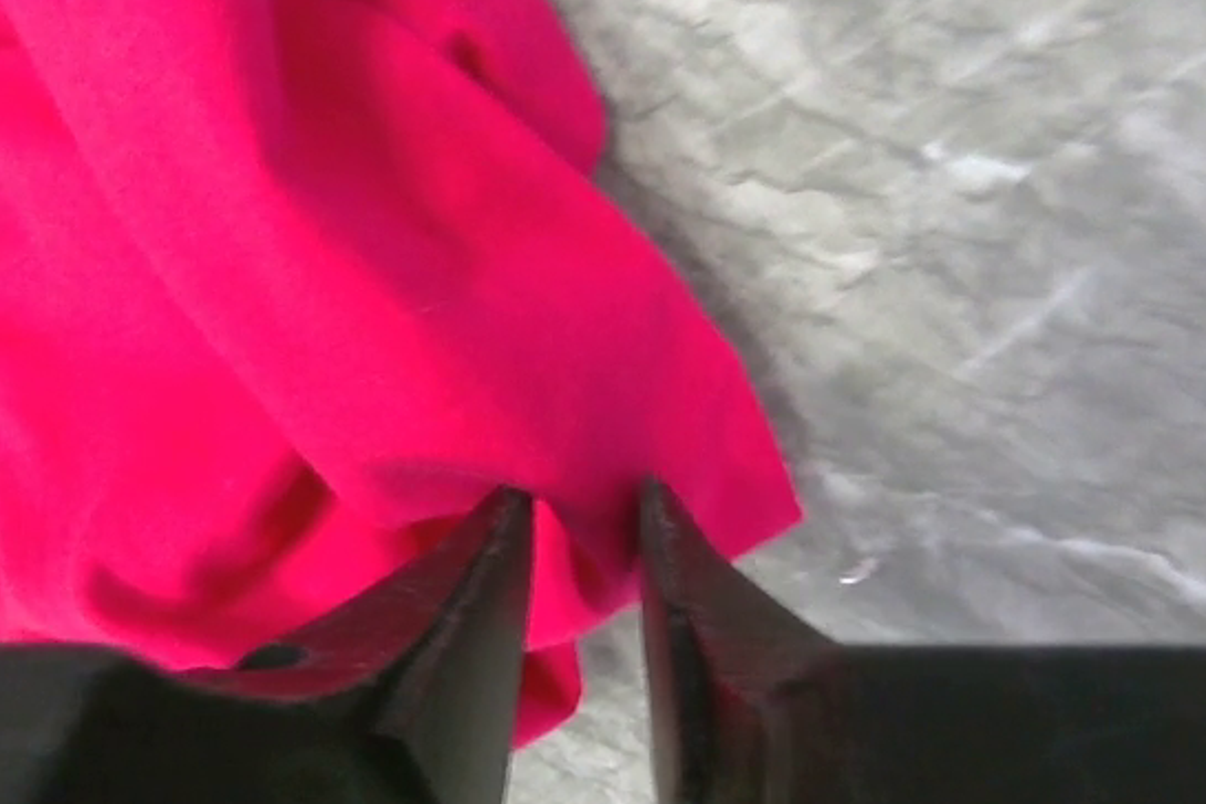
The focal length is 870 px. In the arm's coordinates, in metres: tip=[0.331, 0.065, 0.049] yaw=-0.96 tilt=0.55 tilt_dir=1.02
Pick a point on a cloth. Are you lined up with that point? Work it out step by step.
Cloth: pixel (266, 279)
Where the gripper would land: (582, 498)
Error right in the picture ~ -0.040 m
Error up in the picture ~ 0.041 m
Picture right, in the arm's axes = (cos(yaw), sin(yaw)) = (cos(-0.96), sin(-0.96)) = (0.574, -0.819)
Picture up, in the arm's axes = (-sin(yaw), cos(yaw)) = (0.819, 0.574)
Move = error right * picture right + error up * picture up = -0.040 * (0.574, -0.819) + 0.041 * (0.819, 0.574) = (0.011, 0.056) m
New position = tip + move = (0.331, 0.065) + (0.011, 0.056) = (0.342, 0.121) m
Length of the move = sqrt(0.011**2 + 0.056**2) = 0.057 m
Lined up (within 0.02 m)? 0.057 >= 0.02, so no
